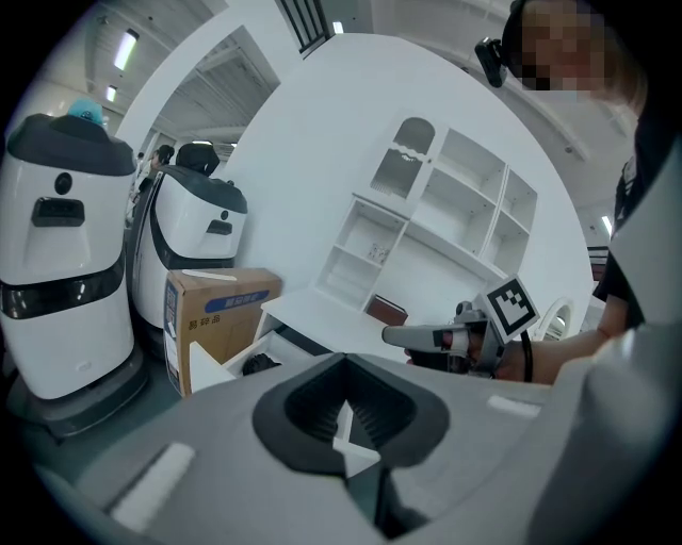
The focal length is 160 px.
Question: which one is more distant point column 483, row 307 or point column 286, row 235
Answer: point column 286, row 235

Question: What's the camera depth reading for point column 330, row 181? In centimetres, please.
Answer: 96.9

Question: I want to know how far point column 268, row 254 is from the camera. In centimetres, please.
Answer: 108.7

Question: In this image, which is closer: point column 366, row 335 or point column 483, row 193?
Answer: point column 366, row 335

